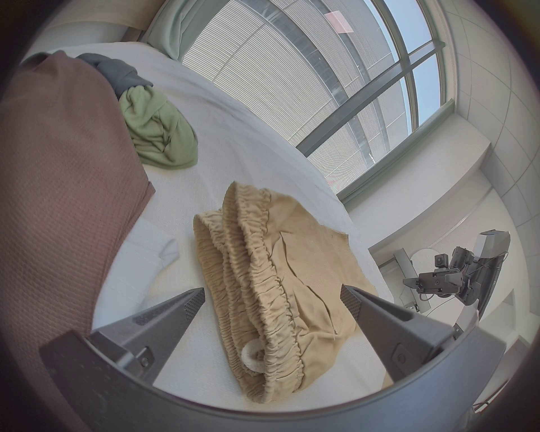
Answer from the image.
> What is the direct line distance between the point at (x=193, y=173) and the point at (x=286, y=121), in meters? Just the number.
1.331
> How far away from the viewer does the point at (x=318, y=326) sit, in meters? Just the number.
0.099
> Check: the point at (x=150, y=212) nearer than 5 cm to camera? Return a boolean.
False
